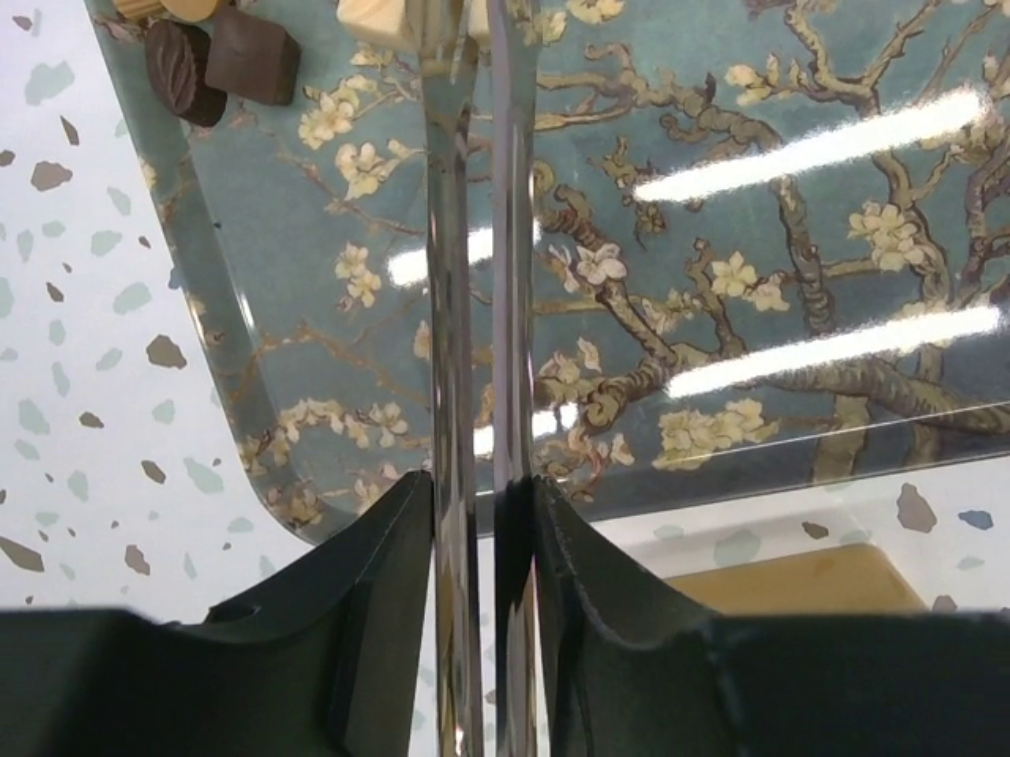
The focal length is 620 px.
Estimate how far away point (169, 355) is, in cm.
27.1
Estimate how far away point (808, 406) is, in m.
0.222
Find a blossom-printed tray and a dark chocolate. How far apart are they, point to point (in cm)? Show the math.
Blossom-printed tray: at (774, 177), depth ≈ 20.5 cm
Dark chocolate: at (177, 48), depth ≈ 22.0 cm
Offset across the image ≈ 21.5 cm
Depth offset = 22.0 - 20.5 = 1.5 cm
Straight-line distance = √(offset across the image² + depth offset²) = √(21.5² + 1.5²) = 21.6 cm
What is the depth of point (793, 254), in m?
0.210
